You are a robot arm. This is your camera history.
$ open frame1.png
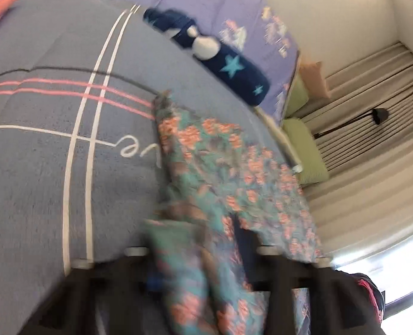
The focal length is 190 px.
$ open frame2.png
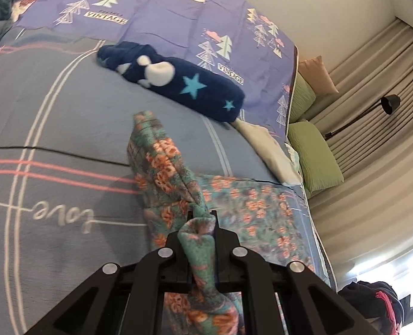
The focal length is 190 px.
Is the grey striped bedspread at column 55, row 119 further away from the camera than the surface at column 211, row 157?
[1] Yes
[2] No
2
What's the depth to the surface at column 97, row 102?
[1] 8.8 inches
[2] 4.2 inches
1
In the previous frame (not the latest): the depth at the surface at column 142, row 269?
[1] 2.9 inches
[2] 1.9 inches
1
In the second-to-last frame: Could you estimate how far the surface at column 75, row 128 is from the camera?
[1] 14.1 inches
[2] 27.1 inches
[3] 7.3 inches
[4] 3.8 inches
4
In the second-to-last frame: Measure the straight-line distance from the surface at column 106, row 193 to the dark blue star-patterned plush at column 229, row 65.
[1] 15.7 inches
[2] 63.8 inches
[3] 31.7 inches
1
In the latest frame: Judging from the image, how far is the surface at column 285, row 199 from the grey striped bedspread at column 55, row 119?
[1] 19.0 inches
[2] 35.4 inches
1
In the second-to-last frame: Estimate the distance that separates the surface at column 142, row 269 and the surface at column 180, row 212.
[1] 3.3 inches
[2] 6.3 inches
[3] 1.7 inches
3
